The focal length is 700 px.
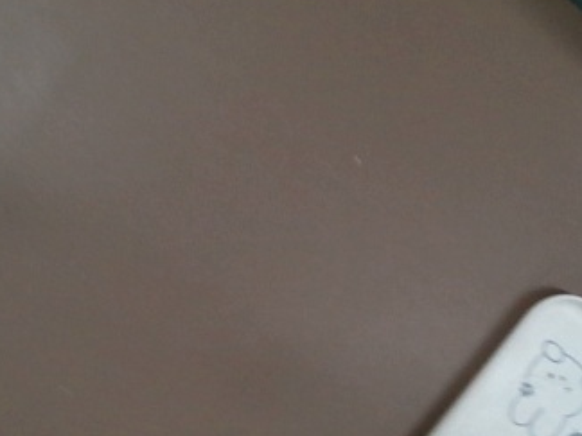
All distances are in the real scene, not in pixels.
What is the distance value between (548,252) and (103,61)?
1.069ft

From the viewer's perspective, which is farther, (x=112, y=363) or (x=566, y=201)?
(x=566, y=201)

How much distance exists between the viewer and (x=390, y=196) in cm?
47.2

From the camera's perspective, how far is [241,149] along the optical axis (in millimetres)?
456

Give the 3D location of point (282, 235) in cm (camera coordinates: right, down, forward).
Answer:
(-0.6, 1.2, 46.0)

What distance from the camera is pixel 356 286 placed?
46.9 centimetres

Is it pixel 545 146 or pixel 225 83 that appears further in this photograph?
pixel 545 146

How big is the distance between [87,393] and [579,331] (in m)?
0.341

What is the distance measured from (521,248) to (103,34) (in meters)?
0.313

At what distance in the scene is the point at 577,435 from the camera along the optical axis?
0.492 metres

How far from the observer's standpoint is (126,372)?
1.457 ft

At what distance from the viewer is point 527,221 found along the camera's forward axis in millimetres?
488

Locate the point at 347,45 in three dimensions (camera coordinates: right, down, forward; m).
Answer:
(0.037, -0.112, 0.467)

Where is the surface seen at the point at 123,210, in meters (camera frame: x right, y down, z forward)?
(-0.107, -0.004, 0.443)

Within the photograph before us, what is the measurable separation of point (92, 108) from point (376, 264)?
21.0 centimetres

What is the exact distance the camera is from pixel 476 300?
482mm

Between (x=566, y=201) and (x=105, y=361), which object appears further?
(x=566, y=201)

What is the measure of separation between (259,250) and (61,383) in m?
0.153

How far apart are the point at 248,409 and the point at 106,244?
0.143 meters

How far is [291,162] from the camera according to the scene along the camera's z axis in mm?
461

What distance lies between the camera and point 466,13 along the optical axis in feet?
1.575
